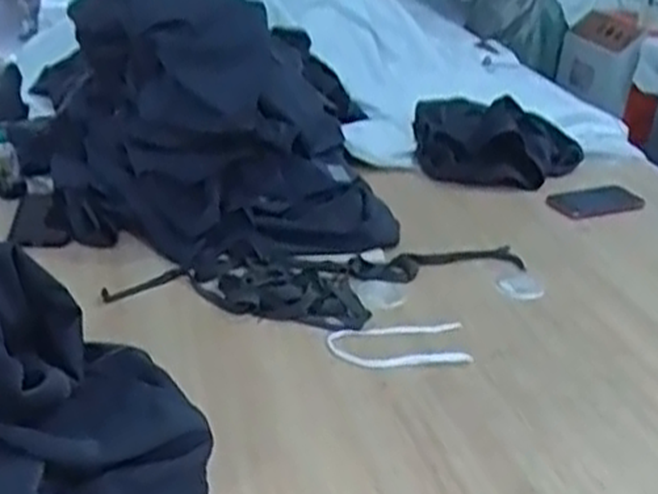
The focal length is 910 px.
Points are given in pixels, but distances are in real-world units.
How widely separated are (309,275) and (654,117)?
1931mm

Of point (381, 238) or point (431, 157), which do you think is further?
point (431, 157)

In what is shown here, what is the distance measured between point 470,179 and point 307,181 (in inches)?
15.00

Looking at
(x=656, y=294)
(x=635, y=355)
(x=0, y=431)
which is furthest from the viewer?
(x=656, y=294)

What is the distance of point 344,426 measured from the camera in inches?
35.02

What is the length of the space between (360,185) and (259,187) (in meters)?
0.149

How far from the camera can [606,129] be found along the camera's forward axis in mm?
1694

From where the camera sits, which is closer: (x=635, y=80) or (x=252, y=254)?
(x=252, y=254)

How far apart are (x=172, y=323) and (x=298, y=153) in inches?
14.41

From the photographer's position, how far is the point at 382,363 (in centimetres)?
101.0

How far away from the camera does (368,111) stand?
1680 mm

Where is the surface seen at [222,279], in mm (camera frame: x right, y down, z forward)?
(-132, 40, 1135)

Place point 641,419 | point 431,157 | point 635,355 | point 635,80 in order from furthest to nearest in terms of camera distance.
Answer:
point 635,80 → point 431,157 → point 635,355 → point 641,419

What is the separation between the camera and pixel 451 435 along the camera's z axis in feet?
2.966

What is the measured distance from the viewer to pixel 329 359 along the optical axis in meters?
0.994

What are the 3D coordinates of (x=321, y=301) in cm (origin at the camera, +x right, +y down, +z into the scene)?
(-0.9, 6.4, 107.5)

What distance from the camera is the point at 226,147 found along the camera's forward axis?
1.205m

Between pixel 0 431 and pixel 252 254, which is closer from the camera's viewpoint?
pixel 0 431

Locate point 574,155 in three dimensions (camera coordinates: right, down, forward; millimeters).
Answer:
(423, -157, 1560)

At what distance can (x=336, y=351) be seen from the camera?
1.010 metres

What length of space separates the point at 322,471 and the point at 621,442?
317mm

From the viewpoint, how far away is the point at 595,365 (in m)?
1.036

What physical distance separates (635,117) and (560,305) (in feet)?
5.816
